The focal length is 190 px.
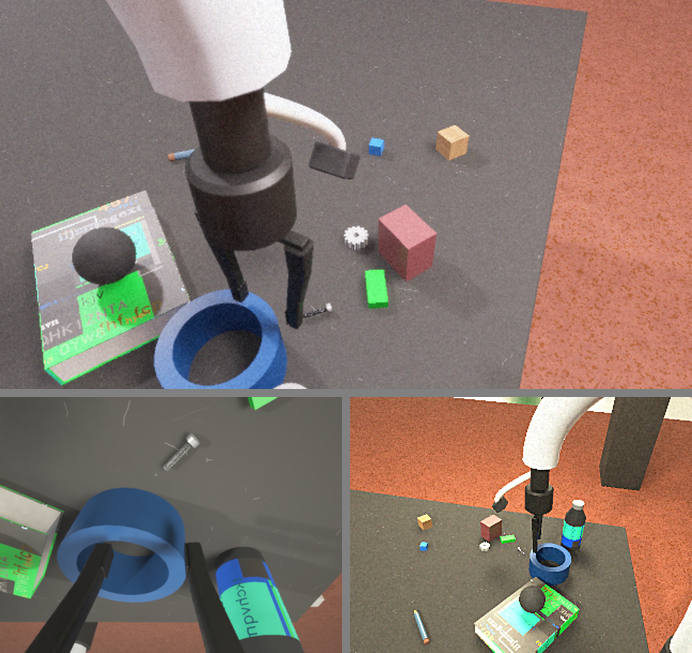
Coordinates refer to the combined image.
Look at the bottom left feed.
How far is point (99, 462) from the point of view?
14.7 centimetres

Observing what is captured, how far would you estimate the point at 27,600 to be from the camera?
0.985 ft

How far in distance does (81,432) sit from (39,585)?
0.236 m

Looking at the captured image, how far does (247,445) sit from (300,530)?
0.110 meters

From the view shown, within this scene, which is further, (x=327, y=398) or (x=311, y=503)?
(x=311, y=503)

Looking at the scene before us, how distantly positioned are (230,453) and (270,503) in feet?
0.205

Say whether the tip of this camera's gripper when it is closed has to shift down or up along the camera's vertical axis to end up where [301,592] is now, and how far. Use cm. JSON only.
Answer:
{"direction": "down", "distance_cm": 7.7}

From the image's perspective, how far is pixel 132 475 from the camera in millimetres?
154

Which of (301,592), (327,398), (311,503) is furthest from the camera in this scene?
(301,592)

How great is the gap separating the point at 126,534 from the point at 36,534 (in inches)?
3.28

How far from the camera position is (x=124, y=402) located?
12.1 cm

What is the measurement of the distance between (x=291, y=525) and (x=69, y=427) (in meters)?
0.206

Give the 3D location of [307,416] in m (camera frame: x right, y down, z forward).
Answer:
(0.088, -0.070, 0.124)

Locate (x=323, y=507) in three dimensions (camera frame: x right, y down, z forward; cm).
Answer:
(13.6, -1.6, 17.0)

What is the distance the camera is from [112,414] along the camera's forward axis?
0.125 m

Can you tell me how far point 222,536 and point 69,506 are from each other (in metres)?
0.150

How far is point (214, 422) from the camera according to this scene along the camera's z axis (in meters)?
0.127

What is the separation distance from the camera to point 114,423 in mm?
129

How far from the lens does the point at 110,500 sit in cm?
14.8

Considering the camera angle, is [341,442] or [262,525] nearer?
[341,442]

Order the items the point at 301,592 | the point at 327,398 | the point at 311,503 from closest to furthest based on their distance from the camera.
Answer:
the point at 327,398 < the point at 311,503 < the point at 301,592

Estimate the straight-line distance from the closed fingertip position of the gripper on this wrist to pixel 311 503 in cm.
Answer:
14.8

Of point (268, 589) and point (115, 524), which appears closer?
point (115, 524)

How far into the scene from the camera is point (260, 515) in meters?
0.178

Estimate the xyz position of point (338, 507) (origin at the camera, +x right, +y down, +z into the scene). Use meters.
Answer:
(0.149, -0.015, 0.170)

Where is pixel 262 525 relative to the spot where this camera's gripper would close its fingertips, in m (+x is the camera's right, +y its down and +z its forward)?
(0.104, -0.015, 0.060)

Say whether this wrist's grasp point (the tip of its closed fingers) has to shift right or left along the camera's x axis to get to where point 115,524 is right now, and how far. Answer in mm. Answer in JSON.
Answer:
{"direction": "left", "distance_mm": 22}
